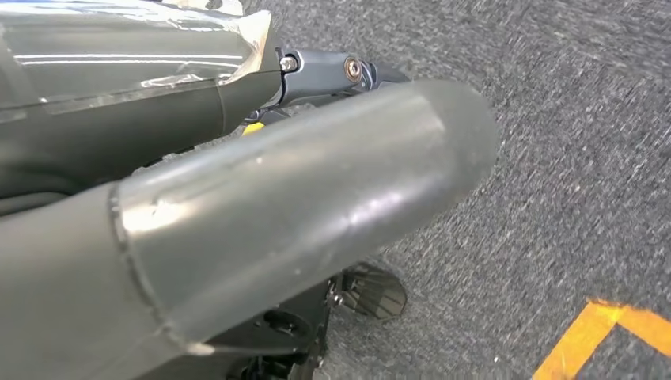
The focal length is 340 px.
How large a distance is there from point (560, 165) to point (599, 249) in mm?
172

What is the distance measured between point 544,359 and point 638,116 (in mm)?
487

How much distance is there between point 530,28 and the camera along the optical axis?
692mm

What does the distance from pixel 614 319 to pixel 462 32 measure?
0.634 meters

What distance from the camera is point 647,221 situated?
0.612 metres

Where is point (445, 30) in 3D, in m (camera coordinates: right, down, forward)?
(0.241, -0.356, 0.748)

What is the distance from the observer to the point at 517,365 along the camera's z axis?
66.7cm

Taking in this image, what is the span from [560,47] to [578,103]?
11.7 cm

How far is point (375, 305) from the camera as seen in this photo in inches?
28.57

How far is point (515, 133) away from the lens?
0.692 m

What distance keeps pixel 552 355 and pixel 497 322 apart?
0.109 m

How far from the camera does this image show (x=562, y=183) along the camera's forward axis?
0.659m

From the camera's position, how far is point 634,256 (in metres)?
0.615

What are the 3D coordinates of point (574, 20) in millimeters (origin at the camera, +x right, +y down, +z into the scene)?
(471, -340, 667)

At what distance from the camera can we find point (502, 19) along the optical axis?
71.1cm

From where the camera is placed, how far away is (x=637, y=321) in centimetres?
60.8

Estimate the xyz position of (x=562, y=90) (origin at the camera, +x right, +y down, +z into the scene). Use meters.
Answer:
(0.447, -0.201, 0.667)

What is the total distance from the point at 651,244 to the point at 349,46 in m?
0.725
